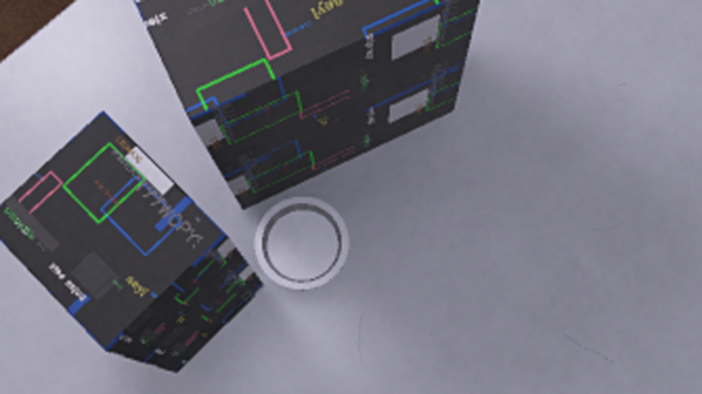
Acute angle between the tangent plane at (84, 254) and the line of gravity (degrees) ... 90
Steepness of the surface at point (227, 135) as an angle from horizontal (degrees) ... 90
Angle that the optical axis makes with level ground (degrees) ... 78
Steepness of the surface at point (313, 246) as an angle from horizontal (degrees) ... 0
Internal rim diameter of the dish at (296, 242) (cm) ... 4.4
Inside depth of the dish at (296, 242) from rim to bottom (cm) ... 0.8
